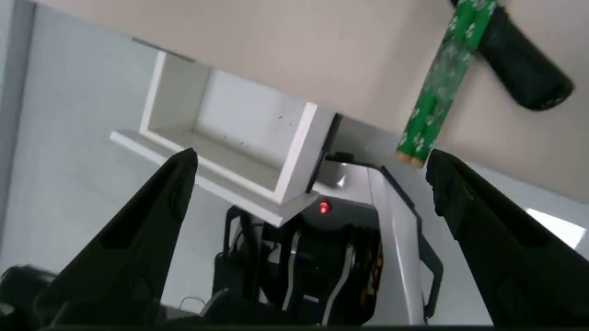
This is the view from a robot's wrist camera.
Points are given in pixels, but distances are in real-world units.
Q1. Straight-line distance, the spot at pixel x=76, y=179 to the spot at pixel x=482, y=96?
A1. ~179.3 cm

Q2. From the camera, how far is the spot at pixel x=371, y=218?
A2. ~72.8 cm

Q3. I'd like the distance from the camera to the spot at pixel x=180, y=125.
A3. ~65.6 cm

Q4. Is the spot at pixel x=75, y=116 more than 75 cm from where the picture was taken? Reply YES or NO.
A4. YES

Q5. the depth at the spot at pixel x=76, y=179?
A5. ~149.6 cm

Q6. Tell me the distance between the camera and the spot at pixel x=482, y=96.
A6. ~14.0 cm

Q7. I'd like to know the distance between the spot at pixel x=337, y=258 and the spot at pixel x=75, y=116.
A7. ~133.8 cm

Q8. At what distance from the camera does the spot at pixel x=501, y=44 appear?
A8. ~12.8 cm

